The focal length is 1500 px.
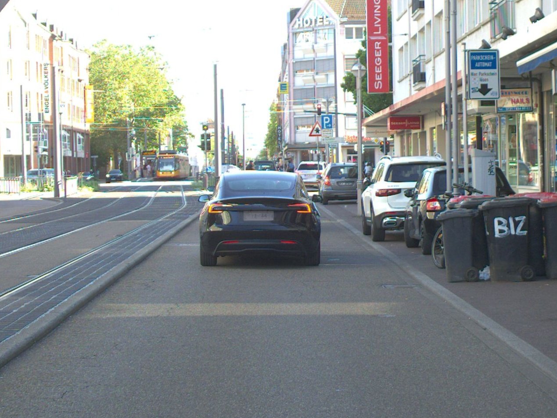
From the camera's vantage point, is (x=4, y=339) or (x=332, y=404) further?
(x=4, y=339)

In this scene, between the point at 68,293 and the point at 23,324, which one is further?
the point at 68,293

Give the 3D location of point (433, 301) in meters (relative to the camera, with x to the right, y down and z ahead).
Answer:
(1.72, 1.02, 16.68)

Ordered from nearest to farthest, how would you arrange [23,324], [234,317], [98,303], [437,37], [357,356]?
[357,356] < [23,324] < [234,317] < [98,303] < [437,37]

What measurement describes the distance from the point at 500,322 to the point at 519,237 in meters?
4.76

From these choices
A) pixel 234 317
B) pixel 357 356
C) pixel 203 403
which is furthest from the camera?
pixel 234 317

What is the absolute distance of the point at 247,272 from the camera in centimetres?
2104

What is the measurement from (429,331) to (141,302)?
13.4 feet

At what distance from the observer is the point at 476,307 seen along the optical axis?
52.1 ft

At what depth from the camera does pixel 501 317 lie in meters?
14.8

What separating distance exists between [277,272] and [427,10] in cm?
4369

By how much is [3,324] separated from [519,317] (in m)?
4.98

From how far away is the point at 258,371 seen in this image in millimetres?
11128

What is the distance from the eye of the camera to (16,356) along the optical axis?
37.6ft

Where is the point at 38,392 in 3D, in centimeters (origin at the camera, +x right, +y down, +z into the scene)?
(-161, 122, 1015)

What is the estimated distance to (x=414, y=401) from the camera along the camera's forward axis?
9787mm

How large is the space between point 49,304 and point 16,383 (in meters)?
5.06

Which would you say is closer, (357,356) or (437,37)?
(357,356)

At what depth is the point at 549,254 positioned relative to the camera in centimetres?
1956

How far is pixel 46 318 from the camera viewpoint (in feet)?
46.7

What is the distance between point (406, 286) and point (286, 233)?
3.28 m

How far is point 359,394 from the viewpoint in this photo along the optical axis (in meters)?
10.0

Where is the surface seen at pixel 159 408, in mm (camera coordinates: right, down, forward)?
(-746, 1237, 9405)
